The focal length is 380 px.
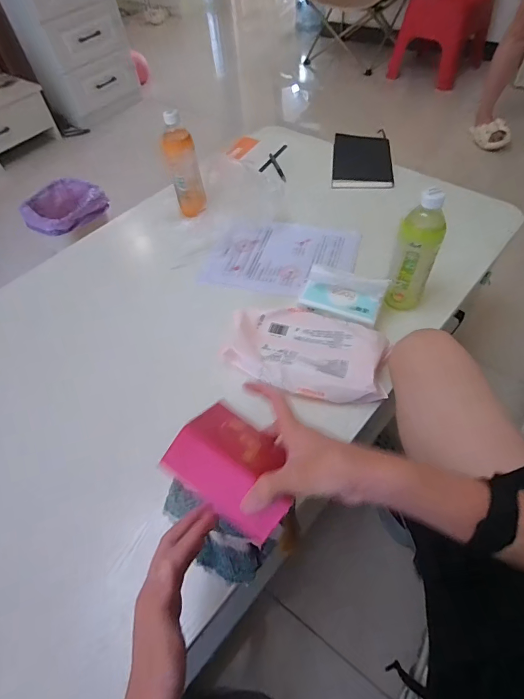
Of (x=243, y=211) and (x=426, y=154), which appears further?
(x=426, y=154)

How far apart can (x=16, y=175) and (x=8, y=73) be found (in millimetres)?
477

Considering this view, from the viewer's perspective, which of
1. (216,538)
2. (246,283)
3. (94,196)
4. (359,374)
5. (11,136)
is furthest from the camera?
(11,136)

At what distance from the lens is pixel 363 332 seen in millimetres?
592

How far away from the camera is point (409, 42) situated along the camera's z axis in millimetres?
2059

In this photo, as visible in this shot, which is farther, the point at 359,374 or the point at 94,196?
the point at 94,196

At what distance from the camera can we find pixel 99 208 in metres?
1.268

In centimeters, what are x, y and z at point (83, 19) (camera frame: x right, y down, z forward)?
(-82.8, -153.3, 175.1)

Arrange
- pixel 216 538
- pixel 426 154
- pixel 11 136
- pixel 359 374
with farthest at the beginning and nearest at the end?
pixel 426 154 > pixel 11 136 > pixel 359 374 > pixel 216 538

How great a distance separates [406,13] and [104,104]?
5.582 ft

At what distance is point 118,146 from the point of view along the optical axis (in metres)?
2.120

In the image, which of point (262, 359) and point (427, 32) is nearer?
point (262, 359)

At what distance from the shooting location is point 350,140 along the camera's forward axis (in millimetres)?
1006

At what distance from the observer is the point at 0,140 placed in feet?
6.033

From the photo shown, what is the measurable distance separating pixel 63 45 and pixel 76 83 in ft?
0.497

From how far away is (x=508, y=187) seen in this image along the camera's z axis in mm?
1836

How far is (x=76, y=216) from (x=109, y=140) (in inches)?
45.09

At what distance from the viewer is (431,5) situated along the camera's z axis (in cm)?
197.0

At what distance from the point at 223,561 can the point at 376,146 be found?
0.991m

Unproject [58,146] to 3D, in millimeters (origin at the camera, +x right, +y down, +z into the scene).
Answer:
(-1101, -1095, 2036)

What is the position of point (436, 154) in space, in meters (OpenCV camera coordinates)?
(0.957, -1.068, 2.067)

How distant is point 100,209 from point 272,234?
0.763 metres

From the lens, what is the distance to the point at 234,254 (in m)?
0.787
